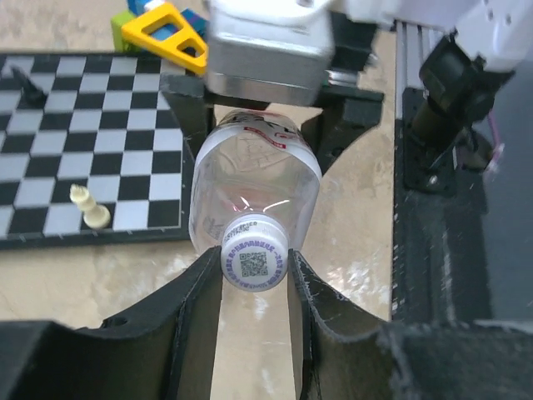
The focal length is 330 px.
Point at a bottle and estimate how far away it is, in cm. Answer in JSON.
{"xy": [258, 175], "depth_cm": 17.2}
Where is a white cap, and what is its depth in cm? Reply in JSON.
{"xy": [254, 254], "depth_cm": 13.5}
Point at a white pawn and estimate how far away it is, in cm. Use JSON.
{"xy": [97, 217], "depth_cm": 33.9}
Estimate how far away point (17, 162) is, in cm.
37.8
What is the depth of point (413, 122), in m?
0.46
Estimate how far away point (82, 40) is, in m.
0.53
